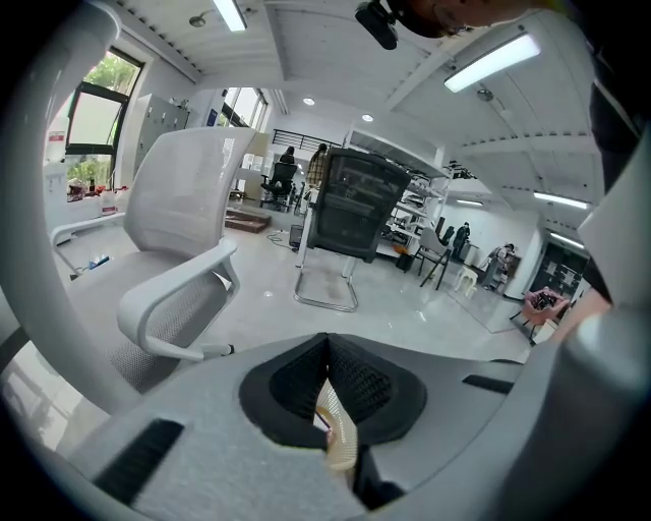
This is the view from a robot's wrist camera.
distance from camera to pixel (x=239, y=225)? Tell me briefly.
The scene depth at pixel (x=239, y=225) is 2146 millimetres.

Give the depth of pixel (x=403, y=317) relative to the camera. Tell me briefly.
Pixel (x=403, y=317) sits 1160 millimetres from the camera.

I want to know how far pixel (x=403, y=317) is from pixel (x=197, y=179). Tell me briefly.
The distance separating pixel (x=403, y=317) and pixel (x=197, y=179) is roughly 1490 millimetres.

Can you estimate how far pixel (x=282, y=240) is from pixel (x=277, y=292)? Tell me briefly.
Straight-line distance, pixel (x=277, y=292) to pixel (x=282, y=240): 1250 millimetres.

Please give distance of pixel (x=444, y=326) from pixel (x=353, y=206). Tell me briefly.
Between pixel (x=444, y=326) and pixel (x=353, y=206), the distance is 1369 millimetres.

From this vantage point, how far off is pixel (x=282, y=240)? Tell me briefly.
Along the camera's viewing axis, pixel (x=282, y=240) is 2182 millimetres out.

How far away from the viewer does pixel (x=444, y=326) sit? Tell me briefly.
The camera is separated from pixel (x=444, y=326) by 1157 millimetres.

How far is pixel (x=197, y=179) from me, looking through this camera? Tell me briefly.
The camera is separated from pixel (x=197, y=179) by 315 millimetres.

